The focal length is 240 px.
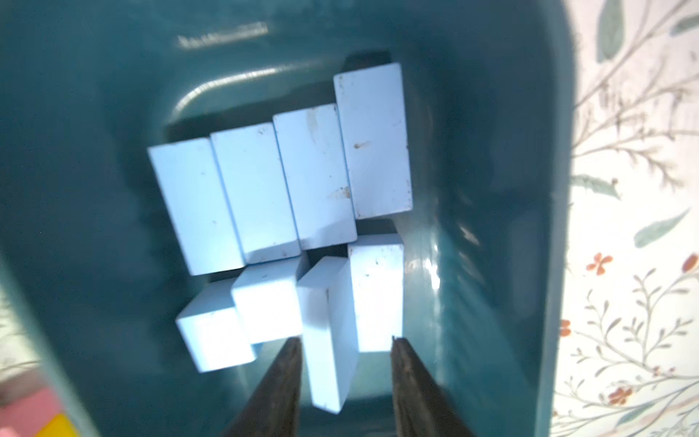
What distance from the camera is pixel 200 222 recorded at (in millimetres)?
116

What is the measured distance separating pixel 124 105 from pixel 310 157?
7.6cm

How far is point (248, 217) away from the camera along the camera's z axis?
0.382ft

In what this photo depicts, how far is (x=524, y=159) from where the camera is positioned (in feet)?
0.233

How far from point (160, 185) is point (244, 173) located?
46 millimetres

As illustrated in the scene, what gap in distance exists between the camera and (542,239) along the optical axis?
70mm

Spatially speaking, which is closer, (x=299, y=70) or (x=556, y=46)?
(x=556, y=46)

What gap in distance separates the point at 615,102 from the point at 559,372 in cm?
15.8

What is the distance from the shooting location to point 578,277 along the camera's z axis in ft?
0.482

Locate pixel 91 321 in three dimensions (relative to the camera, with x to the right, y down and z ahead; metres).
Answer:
(-0.093, 0.036, 0.088)

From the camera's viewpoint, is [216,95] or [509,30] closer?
[509,30]

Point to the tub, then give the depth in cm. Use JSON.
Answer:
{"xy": [492, 114], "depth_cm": 8.1}

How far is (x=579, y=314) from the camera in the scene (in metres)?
0.153

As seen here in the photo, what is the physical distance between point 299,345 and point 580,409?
0.220 m

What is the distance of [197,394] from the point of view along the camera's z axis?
0.129 metres

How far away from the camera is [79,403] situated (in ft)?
0.273

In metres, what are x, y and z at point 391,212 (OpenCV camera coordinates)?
(0.021, -0.001, 0.117)

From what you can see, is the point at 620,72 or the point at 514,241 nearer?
the point at 514,241
